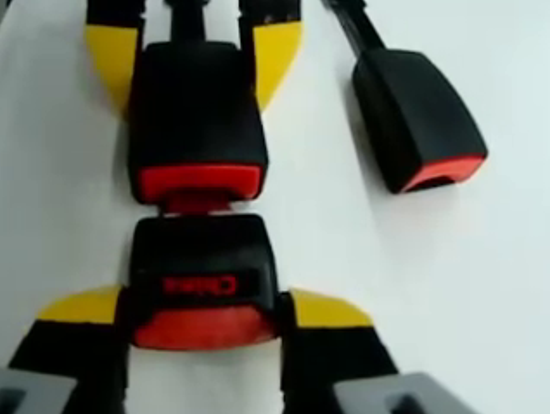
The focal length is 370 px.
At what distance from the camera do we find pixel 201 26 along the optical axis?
0.17m

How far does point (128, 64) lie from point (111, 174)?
0.05 metres

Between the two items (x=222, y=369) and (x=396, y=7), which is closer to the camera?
(x=222, y=369)

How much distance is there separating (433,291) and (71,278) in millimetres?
154

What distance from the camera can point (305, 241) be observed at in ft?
0.50

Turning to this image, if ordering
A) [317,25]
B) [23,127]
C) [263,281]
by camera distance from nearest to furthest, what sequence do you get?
[263,281] < [23,127] < [317,25]

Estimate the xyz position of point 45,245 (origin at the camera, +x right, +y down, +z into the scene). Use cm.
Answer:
(-9.0, 1.9, 12.6)

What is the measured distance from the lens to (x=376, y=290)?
0.497ft

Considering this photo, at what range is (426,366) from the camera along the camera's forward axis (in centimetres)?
14.4

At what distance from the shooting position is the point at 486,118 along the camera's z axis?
0.677ft

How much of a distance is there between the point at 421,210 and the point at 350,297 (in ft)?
0.18

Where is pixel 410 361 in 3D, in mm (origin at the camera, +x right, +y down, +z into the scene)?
(62, 69, 144)

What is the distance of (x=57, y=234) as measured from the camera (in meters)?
0.13

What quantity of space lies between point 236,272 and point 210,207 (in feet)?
0.10

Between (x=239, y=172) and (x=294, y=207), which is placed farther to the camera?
(x=294, y=207)

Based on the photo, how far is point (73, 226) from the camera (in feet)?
0.43

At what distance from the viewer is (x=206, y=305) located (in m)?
0.11

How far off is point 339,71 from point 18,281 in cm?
18.8

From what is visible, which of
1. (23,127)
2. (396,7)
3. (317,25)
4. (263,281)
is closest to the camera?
(263,281)

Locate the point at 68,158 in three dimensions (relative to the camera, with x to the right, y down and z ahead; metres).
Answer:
(-0.090, -0.019, 0.141)

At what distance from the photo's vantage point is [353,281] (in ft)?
0.49

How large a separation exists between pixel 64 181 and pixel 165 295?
0.07 meters

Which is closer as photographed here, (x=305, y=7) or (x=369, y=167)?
(x=369, y=167)
